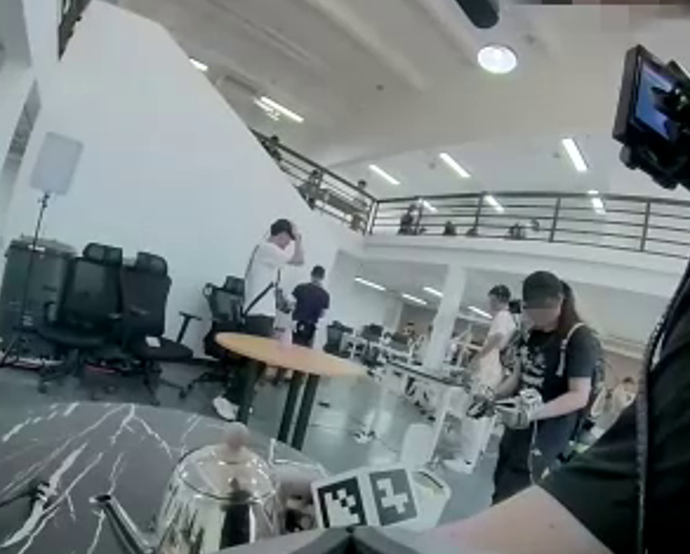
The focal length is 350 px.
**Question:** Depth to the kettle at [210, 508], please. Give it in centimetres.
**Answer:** It's about 25.2 centimetres away.

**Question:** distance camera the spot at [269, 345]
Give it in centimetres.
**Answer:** About 229.9 centimetres.

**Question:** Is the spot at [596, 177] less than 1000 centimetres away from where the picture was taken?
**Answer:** Yes

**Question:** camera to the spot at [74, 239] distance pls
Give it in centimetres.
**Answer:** It's about 312.8 centimetres away.

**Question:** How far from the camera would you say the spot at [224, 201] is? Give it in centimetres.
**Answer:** Around 414.8 centimetres.

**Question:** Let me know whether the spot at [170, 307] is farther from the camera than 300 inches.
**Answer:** No

